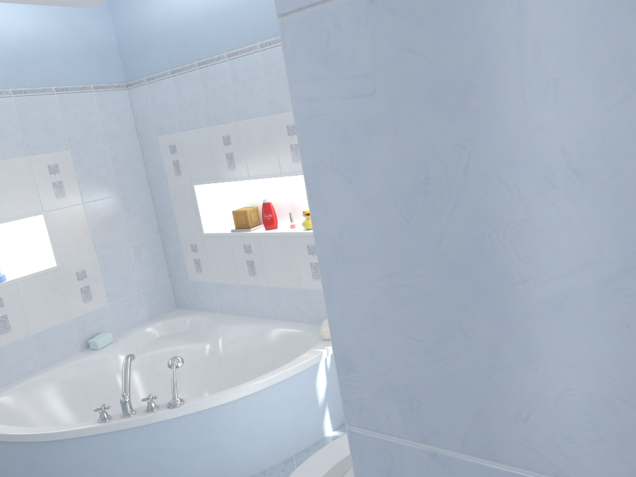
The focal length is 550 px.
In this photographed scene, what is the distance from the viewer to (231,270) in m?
3.53

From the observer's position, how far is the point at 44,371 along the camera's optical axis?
3197 millimetres

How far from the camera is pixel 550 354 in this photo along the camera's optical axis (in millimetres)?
346

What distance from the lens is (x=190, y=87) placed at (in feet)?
10.9

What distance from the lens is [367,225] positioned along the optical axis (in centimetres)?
40

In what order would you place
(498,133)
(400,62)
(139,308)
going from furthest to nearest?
1. (139,308)
2. (400,62)
3. (498,133)

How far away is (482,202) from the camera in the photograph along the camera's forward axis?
0.35 meters

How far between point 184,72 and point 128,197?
0.94 m

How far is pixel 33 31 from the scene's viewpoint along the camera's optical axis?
126 inches

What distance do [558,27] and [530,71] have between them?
0.03 meters

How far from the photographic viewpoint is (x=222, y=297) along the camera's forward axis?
366 cm

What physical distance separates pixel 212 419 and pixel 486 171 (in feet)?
7.99

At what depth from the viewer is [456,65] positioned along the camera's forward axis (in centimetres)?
33

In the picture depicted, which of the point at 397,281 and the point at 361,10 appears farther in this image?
the point at 397,281

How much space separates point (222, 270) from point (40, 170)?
1226 mm

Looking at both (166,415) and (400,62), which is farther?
(166,415)

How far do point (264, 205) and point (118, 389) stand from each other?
1.41 meters

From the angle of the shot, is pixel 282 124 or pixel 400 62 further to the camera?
pixel 282 124

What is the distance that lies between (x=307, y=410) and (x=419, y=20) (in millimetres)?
2645

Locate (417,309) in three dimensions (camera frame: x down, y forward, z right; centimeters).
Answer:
(5, 40, 7)

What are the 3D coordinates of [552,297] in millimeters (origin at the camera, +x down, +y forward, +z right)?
(36, 336, 143)

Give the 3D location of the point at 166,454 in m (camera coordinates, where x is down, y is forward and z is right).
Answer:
(0.99, 2.51, -0.69)

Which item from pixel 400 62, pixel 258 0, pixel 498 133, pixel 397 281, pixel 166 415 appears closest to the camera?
pixel 498 133
